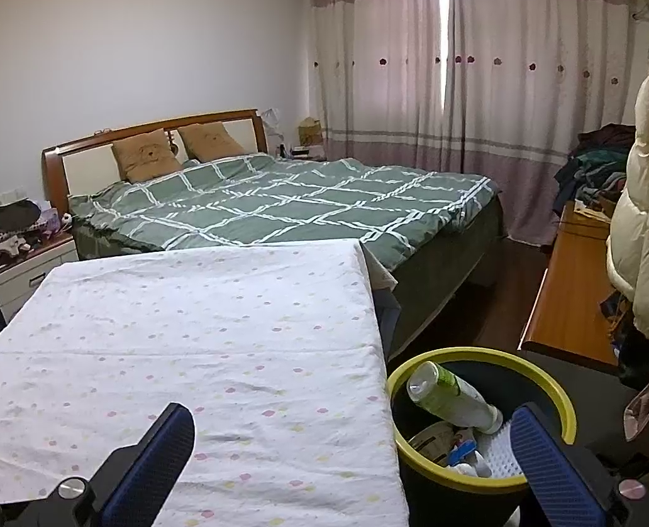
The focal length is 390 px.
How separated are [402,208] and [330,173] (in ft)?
2.996

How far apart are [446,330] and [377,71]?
95.90 inches

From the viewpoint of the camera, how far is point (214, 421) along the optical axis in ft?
1.079

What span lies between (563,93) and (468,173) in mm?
1043

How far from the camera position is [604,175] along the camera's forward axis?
1.701 meters

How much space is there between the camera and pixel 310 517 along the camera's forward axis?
233 millimetres

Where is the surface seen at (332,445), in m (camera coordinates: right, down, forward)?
(0.006, 0.151, 0.298)

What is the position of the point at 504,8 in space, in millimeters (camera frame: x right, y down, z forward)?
(1348, -2058, 2308)

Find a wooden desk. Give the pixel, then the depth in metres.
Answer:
(575,292), 0.880 metres

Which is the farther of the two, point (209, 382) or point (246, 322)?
point (246, 322)

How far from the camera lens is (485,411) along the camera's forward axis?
0.442 meters

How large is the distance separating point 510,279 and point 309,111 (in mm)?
2567

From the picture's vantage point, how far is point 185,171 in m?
2.412

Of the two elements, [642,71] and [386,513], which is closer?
[386,513]

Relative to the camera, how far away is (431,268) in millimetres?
1398

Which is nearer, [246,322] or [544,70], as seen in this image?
[246,322]

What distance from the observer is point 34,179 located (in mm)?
1923

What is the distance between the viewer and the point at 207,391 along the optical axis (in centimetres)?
36.8
